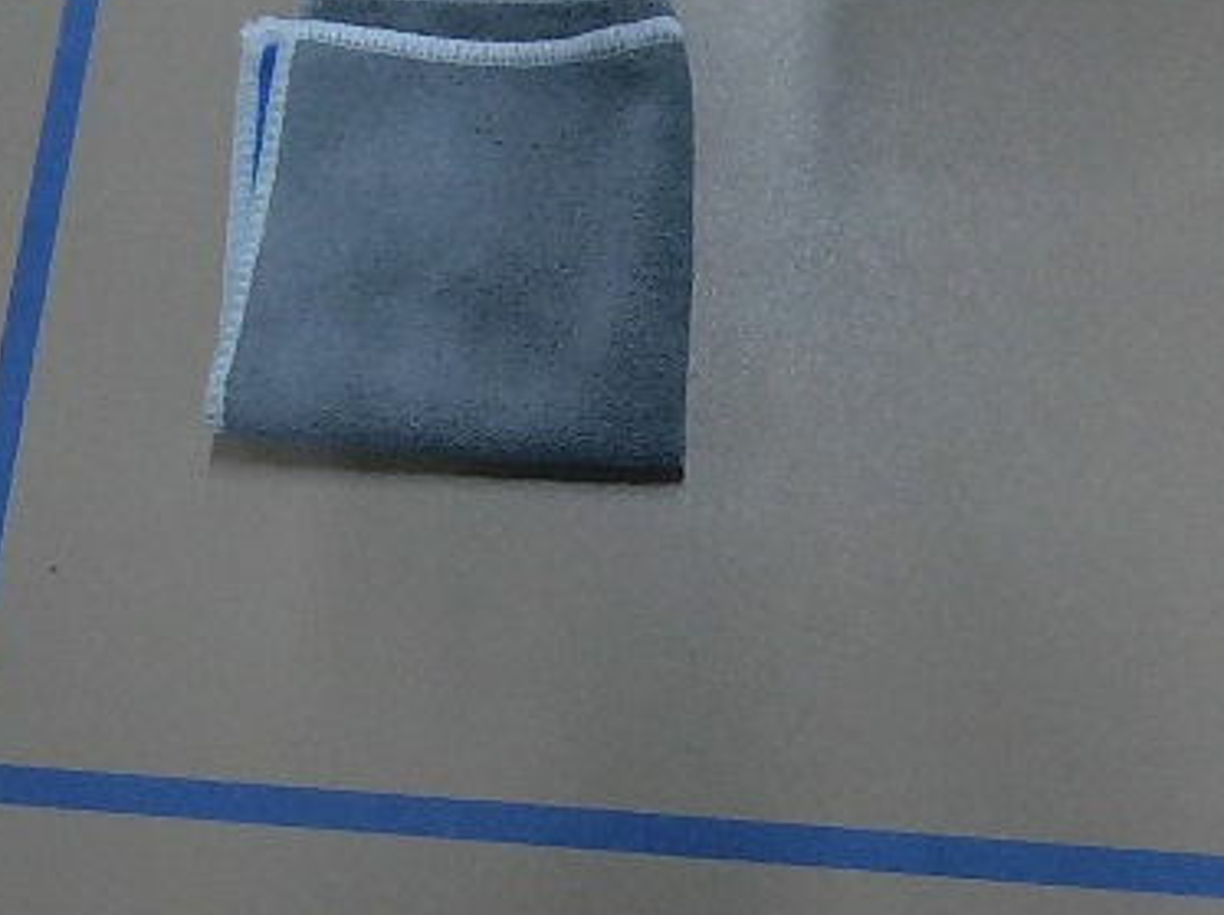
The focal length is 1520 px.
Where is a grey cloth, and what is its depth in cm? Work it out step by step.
Position in the image: (464, 149)
Edges: (230, 209), (689, 230)
Apparent span = √((689 − 230)² + (230 − 209)²) = 459 px
True span ≈ 12.7 cm
Distance from the camera = focal length × true span / apparent span = 1520 × 12.7 / 459 = 42.1 cm
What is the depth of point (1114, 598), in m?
0.377
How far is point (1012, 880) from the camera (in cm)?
36.6
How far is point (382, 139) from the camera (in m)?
0.408
